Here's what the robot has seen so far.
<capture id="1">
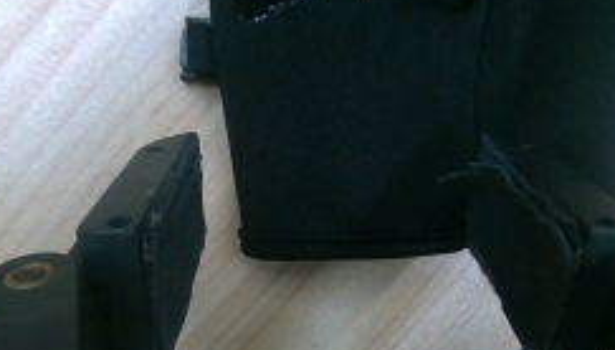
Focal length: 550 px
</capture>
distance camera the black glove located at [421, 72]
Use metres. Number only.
0.111

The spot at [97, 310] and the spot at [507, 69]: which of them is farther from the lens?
spot at [507, 69]

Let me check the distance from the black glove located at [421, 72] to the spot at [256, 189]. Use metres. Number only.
0.040

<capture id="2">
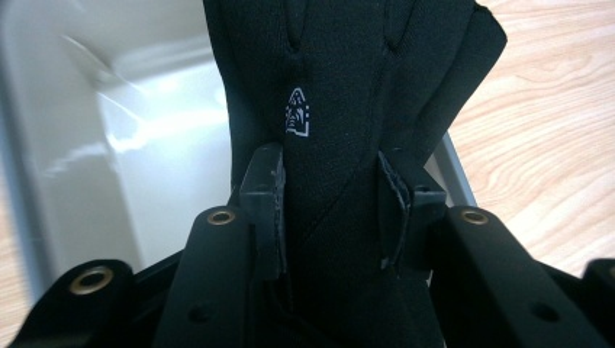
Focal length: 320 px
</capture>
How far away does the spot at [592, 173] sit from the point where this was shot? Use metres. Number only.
0.263

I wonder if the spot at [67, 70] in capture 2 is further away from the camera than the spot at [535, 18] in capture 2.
no

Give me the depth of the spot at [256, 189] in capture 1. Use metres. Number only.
0.110

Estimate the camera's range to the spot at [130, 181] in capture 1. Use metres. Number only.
0.084

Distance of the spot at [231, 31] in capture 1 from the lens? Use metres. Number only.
0.109

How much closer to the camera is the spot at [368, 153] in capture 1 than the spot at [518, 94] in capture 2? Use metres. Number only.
0.156

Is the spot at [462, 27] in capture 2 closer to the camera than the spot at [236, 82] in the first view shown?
yes

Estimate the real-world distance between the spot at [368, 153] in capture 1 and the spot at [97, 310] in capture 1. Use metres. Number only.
0.059

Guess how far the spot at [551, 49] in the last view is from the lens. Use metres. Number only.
0.277

